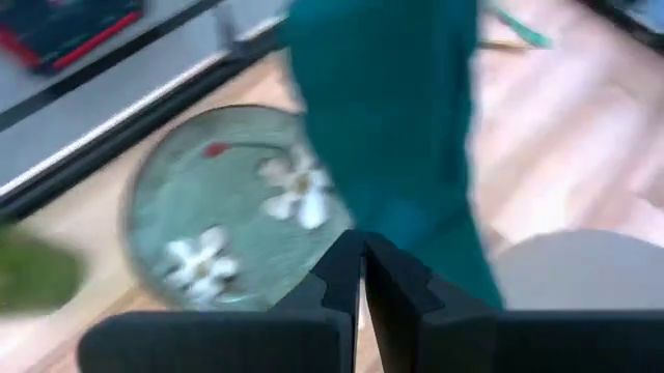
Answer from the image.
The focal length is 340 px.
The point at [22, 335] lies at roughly 28 cm from the camera.
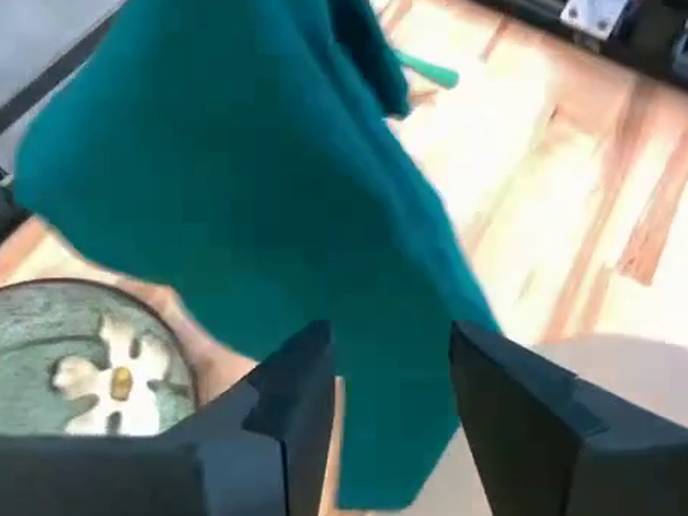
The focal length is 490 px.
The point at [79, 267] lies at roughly 37 cm from the camera.
